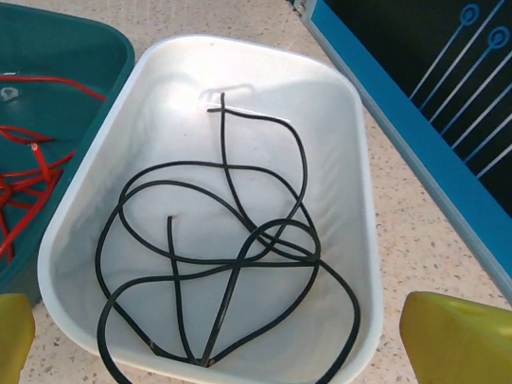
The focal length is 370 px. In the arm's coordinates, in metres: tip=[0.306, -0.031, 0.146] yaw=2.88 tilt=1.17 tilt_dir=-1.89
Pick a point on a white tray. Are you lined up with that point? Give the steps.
White tray: at (344, 134)
Going straight down, the gripper lands at: (194, 377)
Gap right in the picture ≈ 0.100 m
Gap up in the picture ≈ 0.153 m
Picture right, in the arm's axes = (cos(yaw), sin(yaw)) = (cos(2.88), sin(2.88)) = (-0.966, 0.259)
Picture up, in the arm's axes = (-sin(yaw), cos(yaw)) = (-0.259, -0.966)
Move = gap right * picture right + gap up * picture up = 0.100 * (-0.966, 0.259) + 0.153 * (-0.259, -0.966) = (-0.136, -0.122) m
Target = tip + move = (0.306, -0.031) + (-0.136, -0.122) = (0.170, -0.153) m
Length of the move = sqrt((-0.136)^2 + (-0.122)^2) = 0.183 m
Lined up (within 0.02 m)? 0.183 >= 0.02, so no
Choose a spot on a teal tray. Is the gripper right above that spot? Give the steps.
Teal tray: at (39, 38)
Going straight down, the gripper lands at: (194, 377)
Gap right in the picture ≈ -0.136 m
Gap up in the picture ≈ 0.253 m
Picture right, in the arm's axes = (cos(yaw), sin(yaw)) = (cos(2.88), sin(2.88)) = (-0.966, 0.259)
Picture up, in the arm's axes = (-sin(yaw), cos(yaw)) = (-0.259, -0.966)
Move = gap right * picture right + gap up * picture up = -0.136 * (-0.966, 0.259) + 0.253 * (-0.259, -0.966) = (0.066, -0.280) m
Target = tip + move = (0.306, -0.031) + (0.066, -0.280) = (0.372, -0.311) m
Length of the move = sqrt(0.066^2 + (-0.280)^2) = 0.288 m
Lined up (within 0.02 m)? 0.288 >= 0.02, so no
